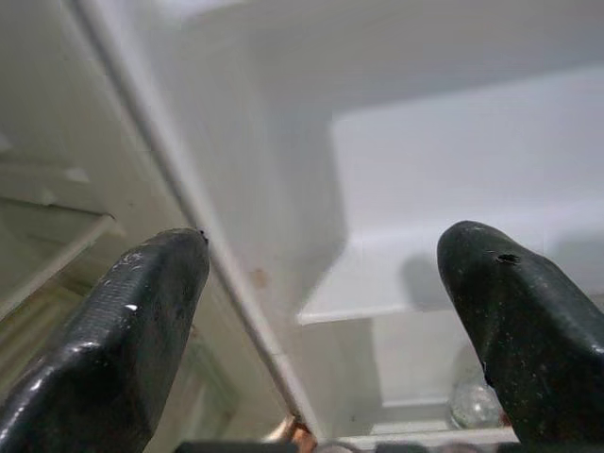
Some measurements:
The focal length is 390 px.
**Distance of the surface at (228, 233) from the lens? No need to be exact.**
8 inches

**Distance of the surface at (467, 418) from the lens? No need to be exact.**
16 inches

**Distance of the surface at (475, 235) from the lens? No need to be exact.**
4 inches

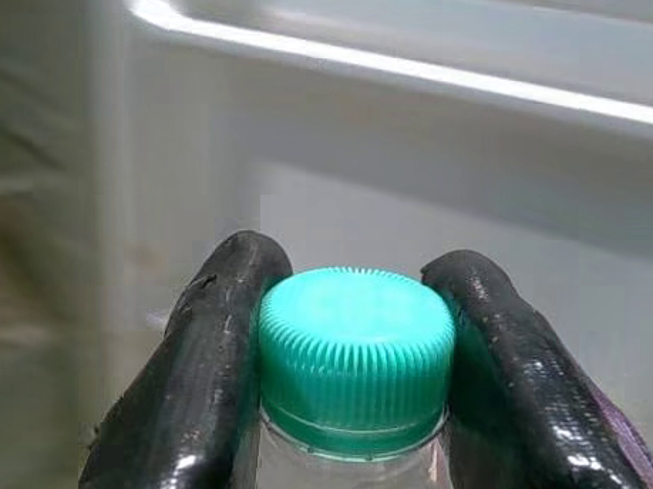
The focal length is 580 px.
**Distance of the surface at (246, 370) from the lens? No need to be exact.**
3 inches

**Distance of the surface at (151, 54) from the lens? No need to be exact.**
12 inches

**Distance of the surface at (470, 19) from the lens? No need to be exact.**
10 inches

